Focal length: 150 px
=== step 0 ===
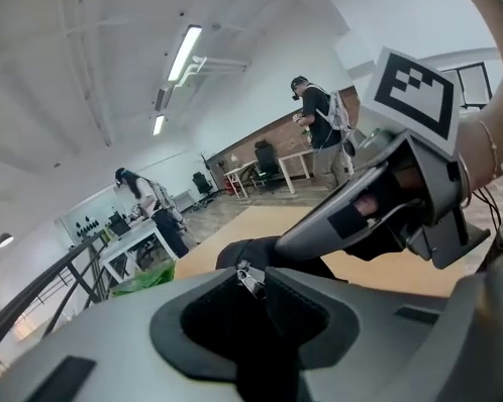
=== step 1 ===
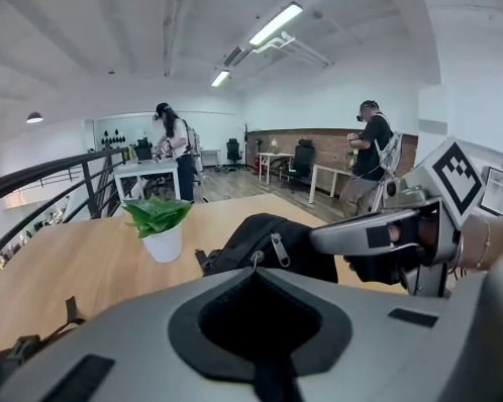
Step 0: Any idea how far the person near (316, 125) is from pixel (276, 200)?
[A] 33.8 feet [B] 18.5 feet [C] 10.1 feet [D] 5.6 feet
D
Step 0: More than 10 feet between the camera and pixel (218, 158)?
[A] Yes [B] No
A
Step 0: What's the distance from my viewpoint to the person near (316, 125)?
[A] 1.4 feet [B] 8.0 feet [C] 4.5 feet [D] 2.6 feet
C
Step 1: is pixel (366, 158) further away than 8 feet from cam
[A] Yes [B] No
B
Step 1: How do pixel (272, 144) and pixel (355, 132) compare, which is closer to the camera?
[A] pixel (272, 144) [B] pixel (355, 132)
B
